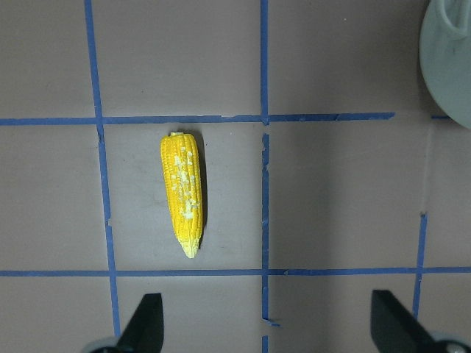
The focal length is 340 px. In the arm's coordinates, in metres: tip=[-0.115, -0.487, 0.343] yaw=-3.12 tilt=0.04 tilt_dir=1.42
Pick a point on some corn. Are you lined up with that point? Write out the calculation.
Corn: pixel (179, 150)
Spot straight below the gripper: (249, 182)
Gap right in the image: about -0.092 m
Gap up in the image: about 0.052 m
Image right, in the arm's axes = (cos(yaw), sin(yaw)) = (cos(-3.12), sin(-3.12)) = (-1.000, -0.022)
Image up, in the arm's axes = (-sin(yaw), cos(yaw)) = (0.022, -1.000)
Move = gap right * image right + gap up * image up = -0.092 * (-1.000, -0.022) + 0.052 * (0.022, -1.000) = (0.093, -0.050) m
Goal = tip + move = (-0.115, -0.487) + (0.093, -0.050) = (-0.022, -0.537) m
Distance to move = sqrt(0.093^2 + (-0.050)^2) = 0.106 m
Lined up (within 0.02 m)? 0.106 >= 0.02, so no
